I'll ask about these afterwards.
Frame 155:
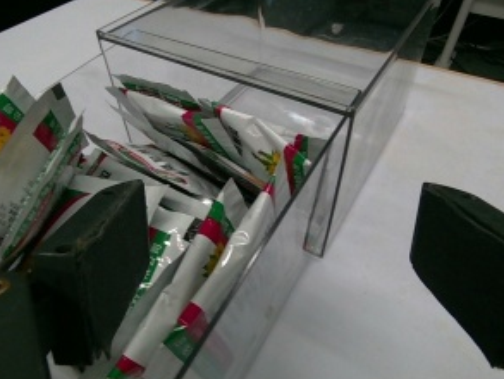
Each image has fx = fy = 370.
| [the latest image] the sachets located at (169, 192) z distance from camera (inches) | 6.2 |
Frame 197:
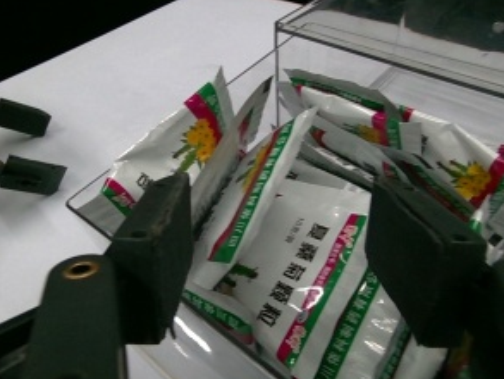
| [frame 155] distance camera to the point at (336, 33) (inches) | 13.1 |
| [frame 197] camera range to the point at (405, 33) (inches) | 13.6 |
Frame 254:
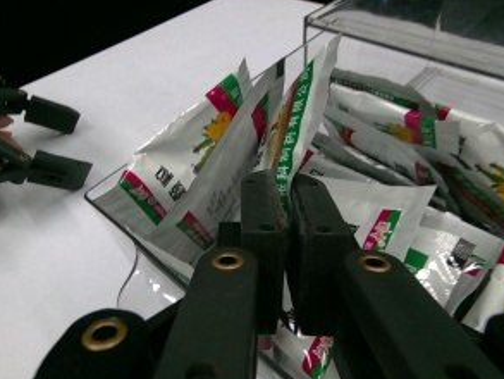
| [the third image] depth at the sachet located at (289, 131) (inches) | 4.6 |
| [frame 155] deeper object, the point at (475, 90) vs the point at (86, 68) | point at (475, 90) |
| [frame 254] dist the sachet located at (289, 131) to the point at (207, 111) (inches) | 1.7 |
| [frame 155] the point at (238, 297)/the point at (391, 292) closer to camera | point at (238, 297) |
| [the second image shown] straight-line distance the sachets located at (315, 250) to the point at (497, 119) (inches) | 4.0 |
